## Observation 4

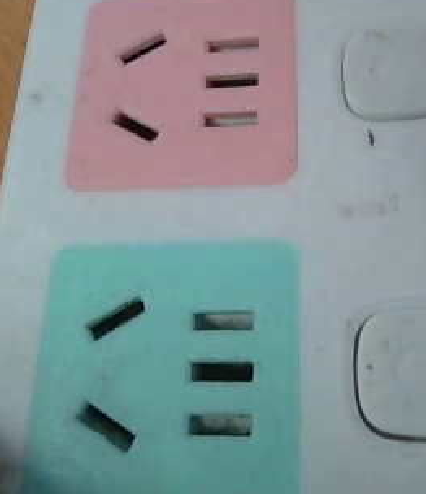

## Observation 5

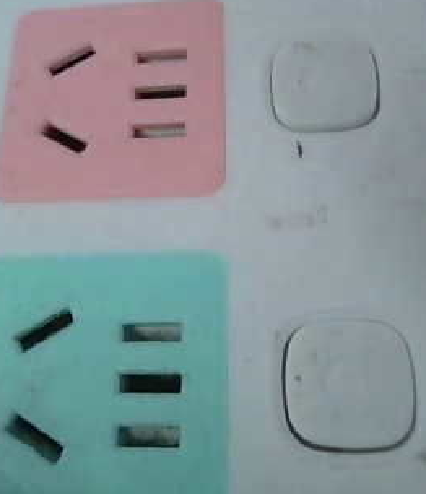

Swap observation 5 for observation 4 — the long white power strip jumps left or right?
right
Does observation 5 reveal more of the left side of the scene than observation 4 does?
no
